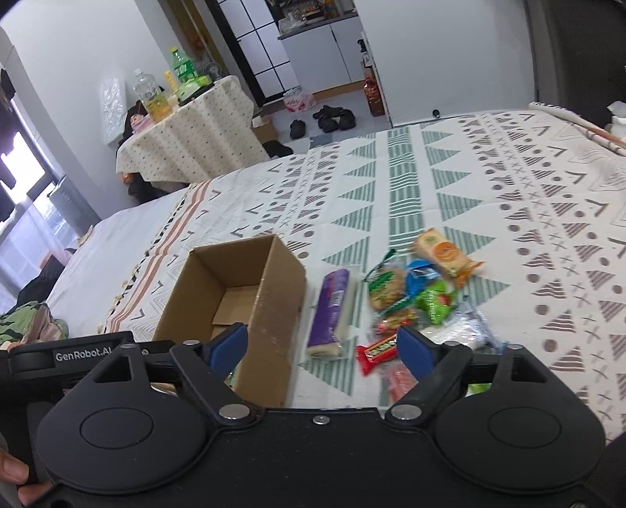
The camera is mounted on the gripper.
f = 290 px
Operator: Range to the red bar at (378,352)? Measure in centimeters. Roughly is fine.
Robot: 29 centimeters
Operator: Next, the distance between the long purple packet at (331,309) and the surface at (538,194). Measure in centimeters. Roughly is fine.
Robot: 37 centimeters
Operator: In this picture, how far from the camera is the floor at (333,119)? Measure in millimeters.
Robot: 1872 millimeters
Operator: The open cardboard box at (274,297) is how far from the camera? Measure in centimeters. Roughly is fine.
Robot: 31 centimeters
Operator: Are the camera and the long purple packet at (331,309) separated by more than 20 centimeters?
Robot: yes
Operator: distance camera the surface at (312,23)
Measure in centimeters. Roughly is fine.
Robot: 205 centimeters
